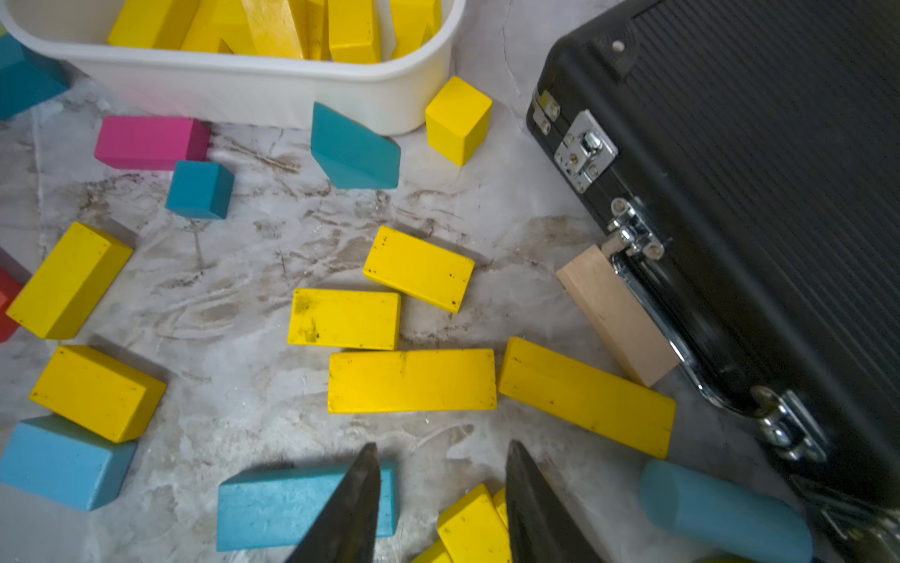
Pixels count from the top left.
Is it untrue that the yellow bar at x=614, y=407 is not left of the pink block at x=138, y=143?
no

Which way, left or right, should the robot turn its wrist to bring the white bin at x=232, y=88 to the middle of the picture?
left

Would a gripper moving from the pink block at x=138, y=143 to the yellow bar need to go leftward in the frame?
no

To drag a selection box from the center of the yellow bar to the center of the teal block at x=357, y=157 in top-origin pixel coordinates, would the y displacement be positive or negative?
negative

Reading the image from its top edge downward, does the yellow bar come before the pink block at x=138, y=143?
no

